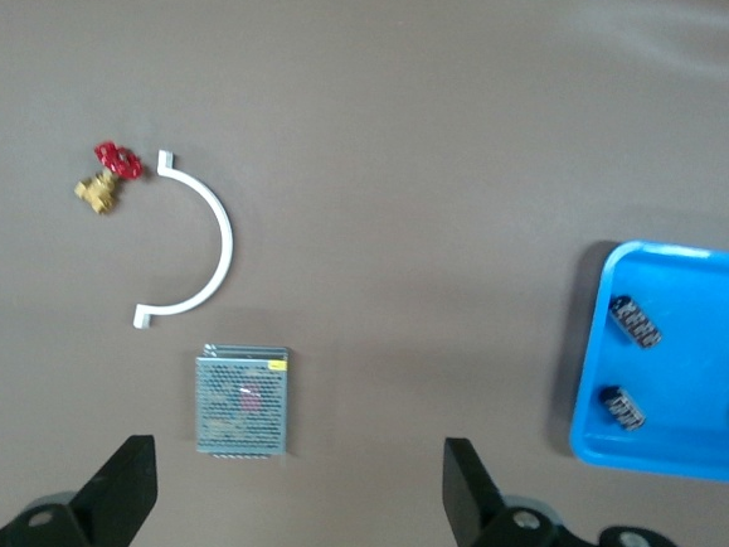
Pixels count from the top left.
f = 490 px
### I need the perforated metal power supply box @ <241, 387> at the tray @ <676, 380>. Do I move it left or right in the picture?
right

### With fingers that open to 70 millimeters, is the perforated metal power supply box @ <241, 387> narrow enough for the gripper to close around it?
no

